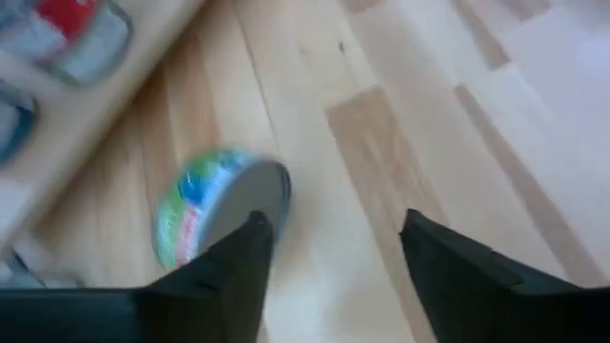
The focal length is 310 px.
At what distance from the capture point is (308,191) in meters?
0.218

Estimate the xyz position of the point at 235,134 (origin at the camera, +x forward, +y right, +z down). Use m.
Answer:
(0.250, -0.058, -0.032)

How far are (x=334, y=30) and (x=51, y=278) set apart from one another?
29.5 centimetres

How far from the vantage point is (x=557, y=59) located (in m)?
0.199

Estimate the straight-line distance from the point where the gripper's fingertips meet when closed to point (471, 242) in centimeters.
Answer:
4.4

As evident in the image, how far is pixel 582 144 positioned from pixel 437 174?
82mm

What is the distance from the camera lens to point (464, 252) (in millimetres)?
72

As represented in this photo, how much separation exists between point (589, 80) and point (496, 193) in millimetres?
93

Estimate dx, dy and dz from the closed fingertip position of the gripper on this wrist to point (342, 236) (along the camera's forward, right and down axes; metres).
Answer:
(0.092, 0.013, 0.022)

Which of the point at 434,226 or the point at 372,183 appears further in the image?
the point at 372,183

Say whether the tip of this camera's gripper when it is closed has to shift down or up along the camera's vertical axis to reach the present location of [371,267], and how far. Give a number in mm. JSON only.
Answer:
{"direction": "down", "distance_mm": 38}

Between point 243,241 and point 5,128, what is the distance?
0.875ft

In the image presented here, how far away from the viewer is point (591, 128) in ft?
0.593

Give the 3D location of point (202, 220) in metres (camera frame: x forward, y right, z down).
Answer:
(0.144, -0.049, 0.022)

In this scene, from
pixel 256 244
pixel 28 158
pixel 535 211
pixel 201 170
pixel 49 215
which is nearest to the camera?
pixel 256 244

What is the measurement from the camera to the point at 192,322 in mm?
49

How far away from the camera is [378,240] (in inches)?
7.65

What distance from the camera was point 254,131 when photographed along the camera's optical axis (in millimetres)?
247

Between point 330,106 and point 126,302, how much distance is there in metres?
0.213

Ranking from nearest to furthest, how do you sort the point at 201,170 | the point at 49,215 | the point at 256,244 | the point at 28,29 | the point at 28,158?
the point at 256,244, the point at 201,170, the point at 28,29, the point at 28,158, the point at 49,215

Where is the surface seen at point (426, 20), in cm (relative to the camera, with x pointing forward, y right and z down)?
(23.4, 9.1, -11.8)

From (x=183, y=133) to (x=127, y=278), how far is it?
12.4 cm

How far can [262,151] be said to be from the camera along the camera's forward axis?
0.239 meters

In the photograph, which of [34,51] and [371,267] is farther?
[34,51]

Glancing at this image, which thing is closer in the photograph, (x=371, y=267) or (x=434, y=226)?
(x=434, y=226)

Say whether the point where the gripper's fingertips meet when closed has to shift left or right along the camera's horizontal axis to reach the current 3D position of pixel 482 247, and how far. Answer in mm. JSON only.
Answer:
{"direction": "right", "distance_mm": 34}

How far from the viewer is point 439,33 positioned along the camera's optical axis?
228mm
